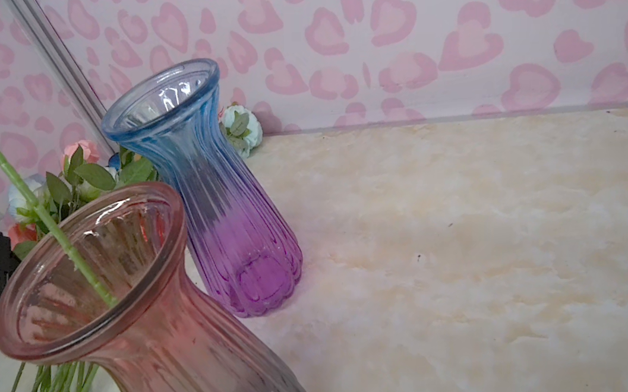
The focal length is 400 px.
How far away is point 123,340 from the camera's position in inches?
6.16

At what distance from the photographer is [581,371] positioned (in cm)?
29.6

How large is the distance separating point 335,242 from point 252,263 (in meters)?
0.104

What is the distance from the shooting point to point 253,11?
1.871 ft

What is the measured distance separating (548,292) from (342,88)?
0.369m

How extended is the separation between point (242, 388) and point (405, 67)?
1.469 ft

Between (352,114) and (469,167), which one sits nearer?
(469,167)

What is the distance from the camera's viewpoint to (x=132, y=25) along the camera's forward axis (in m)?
0.657

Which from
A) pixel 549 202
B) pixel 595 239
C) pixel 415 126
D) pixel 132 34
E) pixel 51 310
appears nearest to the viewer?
pixel 51 310

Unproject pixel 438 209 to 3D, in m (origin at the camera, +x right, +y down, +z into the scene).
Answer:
(0.125, 0.014, 0.438)

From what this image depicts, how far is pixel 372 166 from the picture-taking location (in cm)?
52.1

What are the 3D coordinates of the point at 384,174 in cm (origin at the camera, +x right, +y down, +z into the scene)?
(8.2, -2.4, 50.2)

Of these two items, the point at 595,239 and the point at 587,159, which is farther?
the point at 587,159

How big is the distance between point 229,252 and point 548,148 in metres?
0.347

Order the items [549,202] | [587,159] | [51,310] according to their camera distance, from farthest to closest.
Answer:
[587,159] → [549,202] → [51,310]

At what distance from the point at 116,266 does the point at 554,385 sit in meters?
0.296

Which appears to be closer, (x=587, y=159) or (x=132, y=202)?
(x=132, y=202)

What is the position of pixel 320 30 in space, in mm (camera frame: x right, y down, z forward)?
(5, -212, 557)

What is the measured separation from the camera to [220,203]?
33.4 centimetres

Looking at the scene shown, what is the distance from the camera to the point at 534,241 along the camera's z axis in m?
0.380

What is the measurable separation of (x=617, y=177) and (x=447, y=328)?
0.213 metres

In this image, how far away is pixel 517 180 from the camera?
436 millimetres

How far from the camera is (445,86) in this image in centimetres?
55.4
